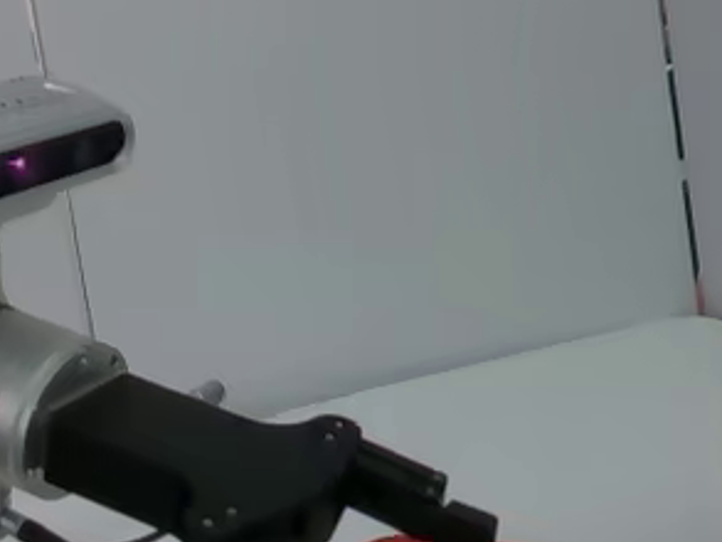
1. Distance from the surface at (x=434, y=124) to the surface at (x=190, y=516)? (Unit: centimetres)
53.4 cm.
2. In terms of distance from the camera, does the surface at (x=190, y=516) exceed the surface at (x=220, y=363)? True or false?
False.
3. Is the surface at (x=306, y=203) out past 73 cm from the camera? True or false?
True.
4. In this picture, how far from the camera is the surface at (x=52, y=306)? (Unit: centimetres)
91.1 cm.
5. Looking at this photo, what's the depth of the surface at (x=198, y=30)? (Unit: centimetres)
90.5 cm.
6. Tell me how far into the scene the surface at (x=434, y=124) sits, measured from the camera. (Unit: centimetres)
96.0 cm.
